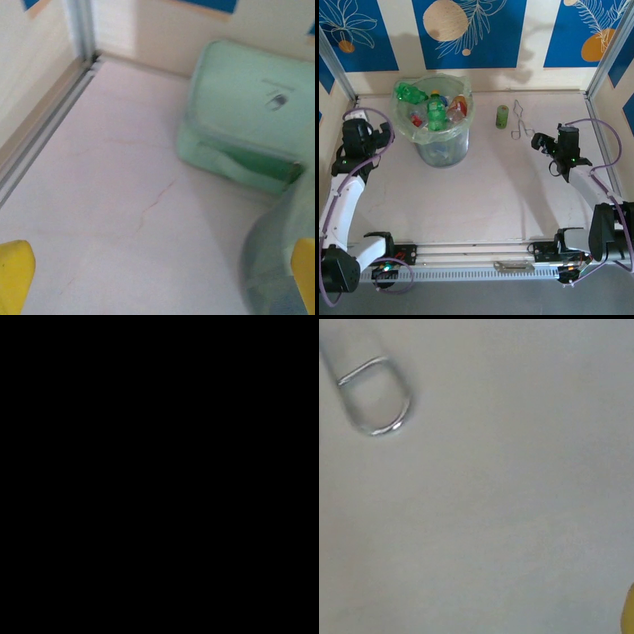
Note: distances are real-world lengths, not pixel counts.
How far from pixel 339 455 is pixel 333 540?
49mm

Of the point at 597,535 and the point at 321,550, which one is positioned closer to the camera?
the point at 597,535

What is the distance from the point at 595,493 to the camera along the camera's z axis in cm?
21.7

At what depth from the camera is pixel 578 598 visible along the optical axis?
0.671ft

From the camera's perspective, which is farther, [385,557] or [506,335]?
[506,335]

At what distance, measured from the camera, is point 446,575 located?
21.7 centimetres

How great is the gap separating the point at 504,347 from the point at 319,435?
0.119 m

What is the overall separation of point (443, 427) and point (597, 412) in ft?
0.254

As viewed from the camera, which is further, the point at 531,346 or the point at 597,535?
the point at 531,346

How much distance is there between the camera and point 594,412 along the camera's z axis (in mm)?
229

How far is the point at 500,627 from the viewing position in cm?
20.6

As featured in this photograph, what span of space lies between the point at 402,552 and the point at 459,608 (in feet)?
0.129

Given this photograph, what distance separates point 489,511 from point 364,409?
0.313ft

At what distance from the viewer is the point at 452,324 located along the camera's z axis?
0.854 ft

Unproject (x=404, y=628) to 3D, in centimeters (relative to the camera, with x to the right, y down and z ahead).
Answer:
(-3.4, 7.2, 21.3)

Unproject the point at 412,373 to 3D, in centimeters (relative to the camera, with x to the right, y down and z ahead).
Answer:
(-3.7, -6.0, 25.5)

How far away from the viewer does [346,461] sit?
0.245 m

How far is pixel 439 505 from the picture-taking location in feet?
0.748

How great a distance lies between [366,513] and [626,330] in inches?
6.51

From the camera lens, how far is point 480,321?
0.844ft

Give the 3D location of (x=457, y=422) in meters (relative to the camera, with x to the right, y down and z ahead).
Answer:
(-0.011, -0.029, 0.240)
